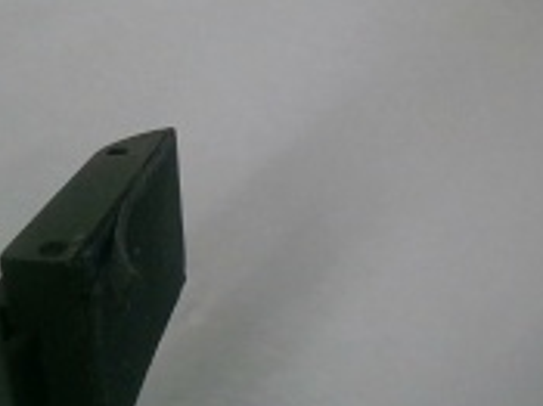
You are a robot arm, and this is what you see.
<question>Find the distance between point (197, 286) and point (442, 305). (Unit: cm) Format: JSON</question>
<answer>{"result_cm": 6.0}</answer>
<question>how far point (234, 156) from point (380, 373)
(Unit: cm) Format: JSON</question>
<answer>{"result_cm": 6.3}</answer>
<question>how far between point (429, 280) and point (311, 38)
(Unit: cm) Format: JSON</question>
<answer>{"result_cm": 7.5}</answer>
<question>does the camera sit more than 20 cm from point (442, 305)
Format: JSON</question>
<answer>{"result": false}</answer>
